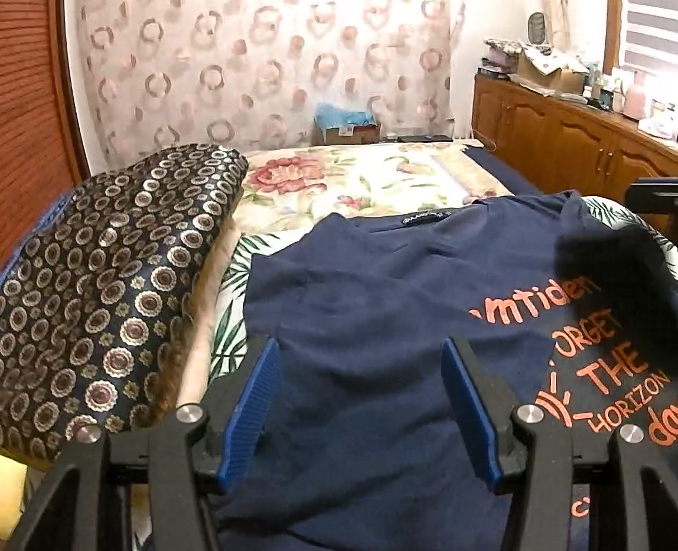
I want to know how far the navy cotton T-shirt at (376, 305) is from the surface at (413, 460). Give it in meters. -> It's about 0.11 m.
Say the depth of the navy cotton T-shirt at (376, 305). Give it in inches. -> The depth is 10 in.
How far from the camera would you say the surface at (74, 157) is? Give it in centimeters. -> About 93 cm.
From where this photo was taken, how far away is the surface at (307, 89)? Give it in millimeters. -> Approximately 1828 mm.
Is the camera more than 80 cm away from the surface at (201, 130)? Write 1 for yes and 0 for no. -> 1
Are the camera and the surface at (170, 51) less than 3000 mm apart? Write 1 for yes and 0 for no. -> 1
